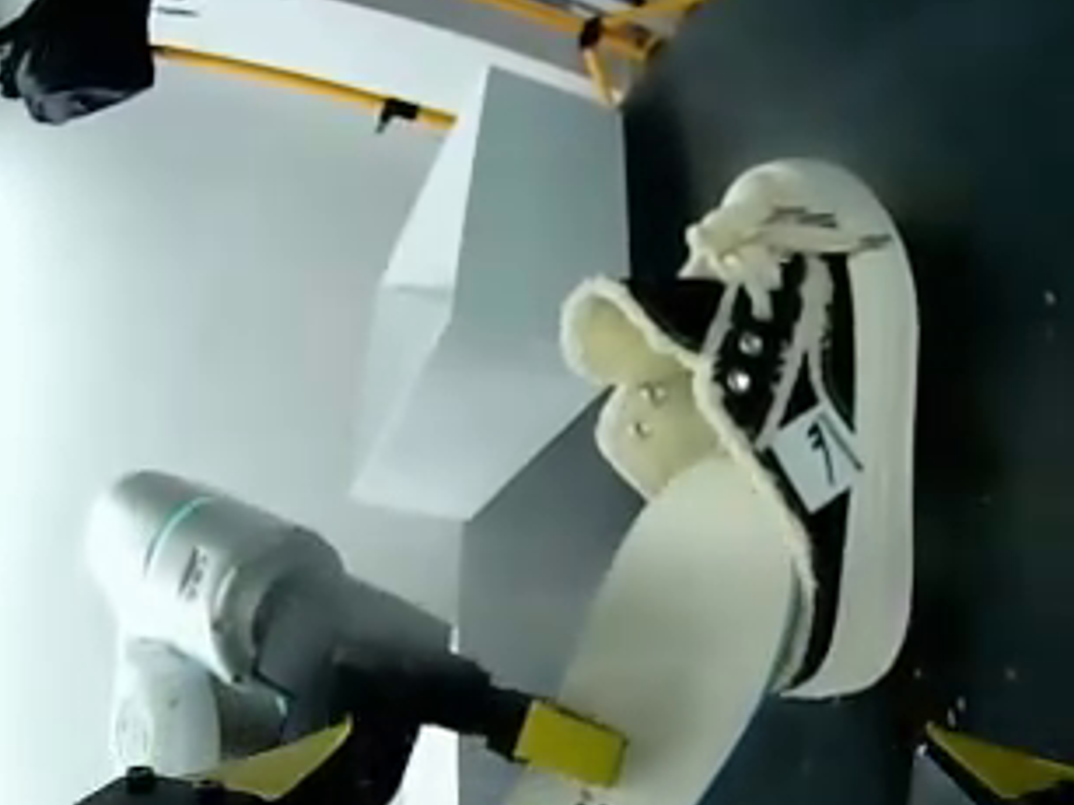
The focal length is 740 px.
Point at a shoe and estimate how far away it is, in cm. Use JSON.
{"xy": [767, 355], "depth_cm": 27.9}
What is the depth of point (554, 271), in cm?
53.0
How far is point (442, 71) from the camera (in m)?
2.03
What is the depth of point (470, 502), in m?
0.77
